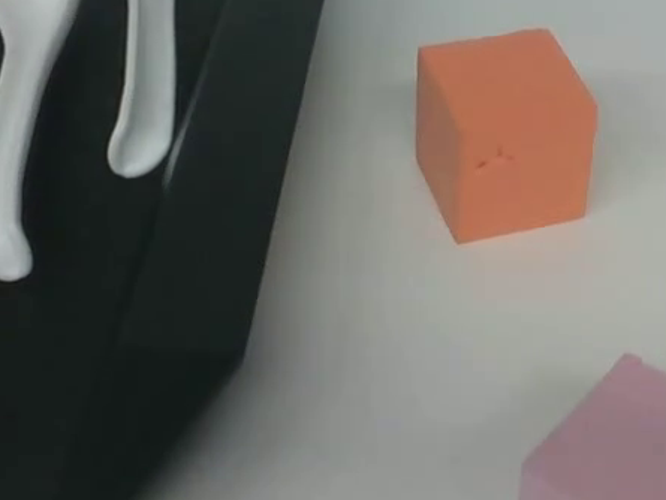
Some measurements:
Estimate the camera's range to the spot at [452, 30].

37.2 centimetres

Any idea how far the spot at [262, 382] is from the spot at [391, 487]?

3.8 centimetres

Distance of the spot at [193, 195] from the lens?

29.7 centimetres

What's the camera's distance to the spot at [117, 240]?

30.9 centimetres

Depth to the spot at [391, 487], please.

27.0 centimetres

